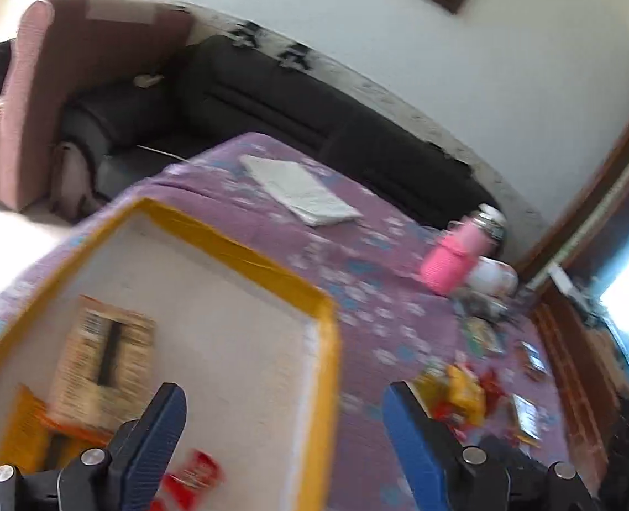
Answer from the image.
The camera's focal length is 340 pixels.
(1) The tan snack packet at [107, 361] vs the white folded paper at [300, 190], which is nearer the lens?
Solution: The tan snack packet
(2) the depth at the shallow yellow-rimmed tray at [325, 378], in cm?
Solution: Around 28.2 cm
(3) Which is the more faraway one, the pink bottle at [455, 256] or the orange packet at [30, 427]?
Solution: The pink bottle
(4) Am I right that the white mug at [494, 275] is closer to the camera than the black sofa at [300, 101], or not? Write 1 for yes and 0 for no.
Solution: 1
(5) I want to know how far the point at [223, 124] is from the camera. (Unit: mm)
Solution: Around 1428 mm
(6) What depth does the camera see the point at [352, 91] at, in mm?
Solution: Around 1613 mm
